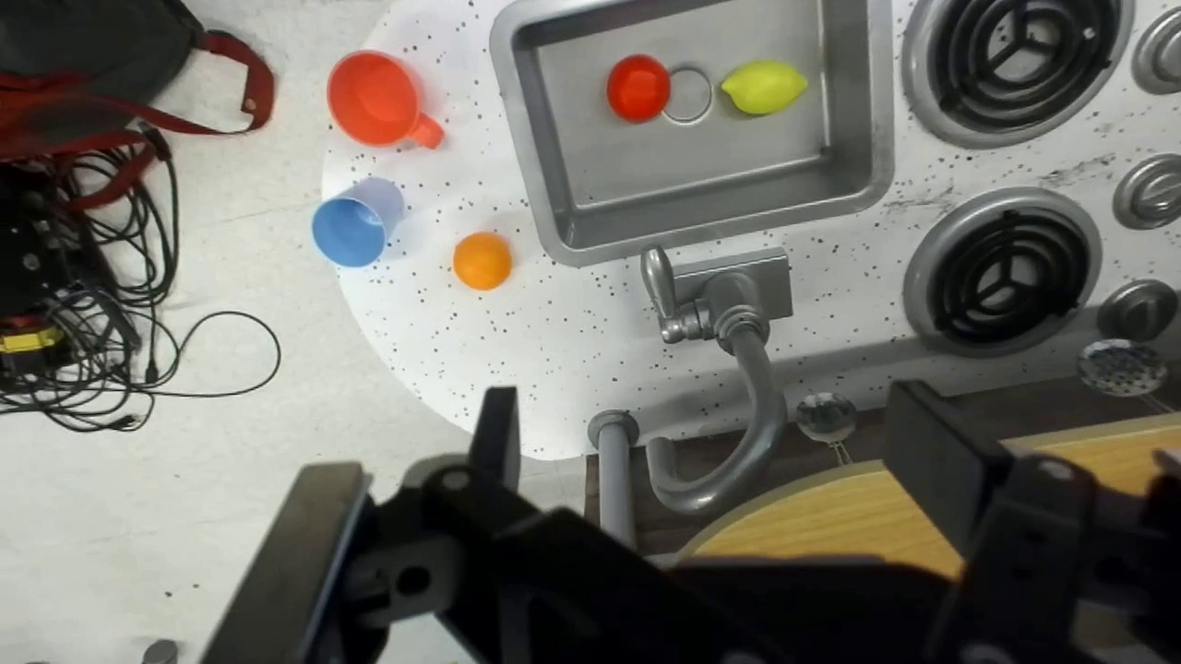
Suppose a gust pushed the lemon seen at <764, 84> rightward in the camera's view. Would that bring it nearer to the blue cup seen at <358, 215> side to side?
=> no
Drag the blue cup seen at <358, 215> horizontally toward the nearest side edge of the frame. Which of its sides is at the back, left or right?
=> right
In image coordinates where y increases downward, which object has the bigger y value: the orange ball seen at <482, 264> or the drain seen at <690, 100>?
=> the orange ball
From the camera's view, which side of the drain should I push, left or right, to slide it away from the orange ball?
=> left
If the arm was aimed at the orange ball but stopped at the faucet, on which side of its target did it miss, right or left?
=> right
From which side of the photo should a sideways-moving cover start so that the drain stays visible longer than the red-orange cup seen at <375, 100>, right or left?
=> left
